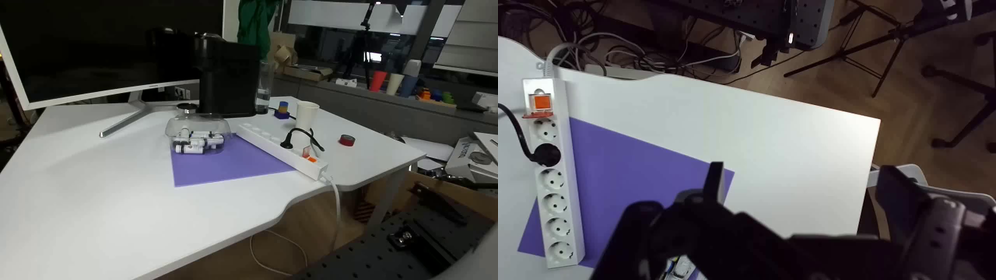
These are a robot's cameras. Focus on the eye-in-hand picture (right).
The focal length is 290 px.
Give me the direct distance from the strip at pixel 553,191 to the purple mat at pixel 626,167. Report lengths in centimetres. They're about 12.0 centimetres apart.
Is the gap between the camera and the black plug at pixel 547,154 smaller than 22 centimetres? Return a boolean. false
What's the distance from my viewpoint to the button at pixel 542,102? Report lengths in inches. 18.4 inches from the camera.
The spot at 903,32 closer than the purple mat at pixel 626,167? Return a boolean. false
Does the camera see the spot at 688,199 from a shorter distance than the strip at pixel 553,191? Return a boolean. true
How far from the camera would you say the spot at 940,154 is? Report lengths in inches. Approximately 62.9 inches.
